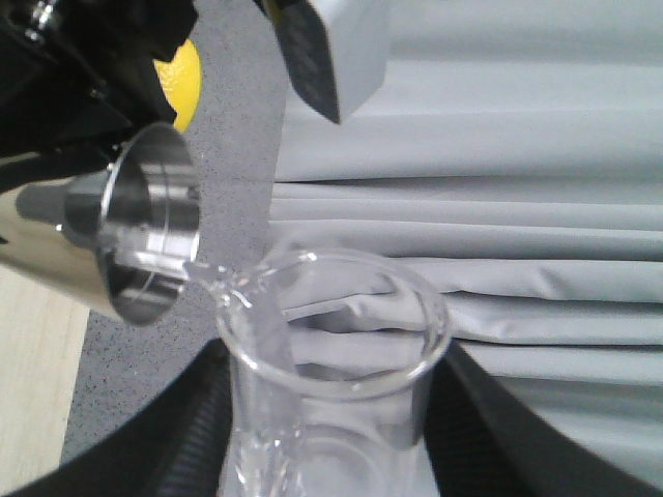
Estimate the camera's range to pixel (212, 431).
A: 14.8 cm B: 4.0 cm C: 6.2 cm D: 9.5 cm
-> D
In three-dimensional space, how far apart are the jigger located at (144, 233) and pixel (81, 425)?
A: 61.4 cm B: 29.1 cm C: 13.8 cm D: 129.8 cm
-> B
Need to know if pixel (81, 425) is further from the camera than the jigger located at (144, 233).
A: Yes B: No
-> A
